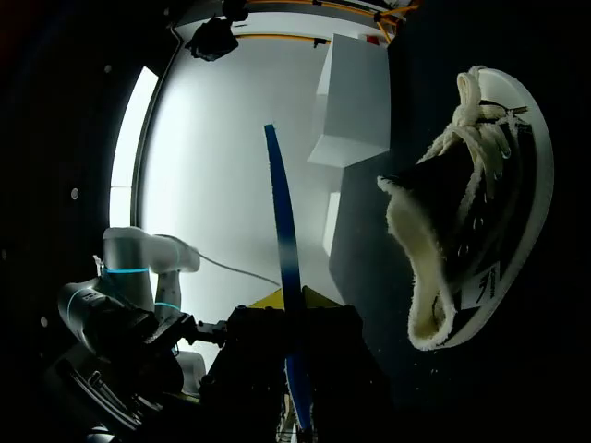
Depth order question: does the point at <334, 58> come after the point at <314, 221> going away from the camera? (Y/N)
N
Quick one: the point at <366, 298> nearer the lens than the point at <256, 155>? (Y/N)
Y
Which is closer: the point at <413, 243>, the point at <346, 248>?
The point at <413, 243> is closer.
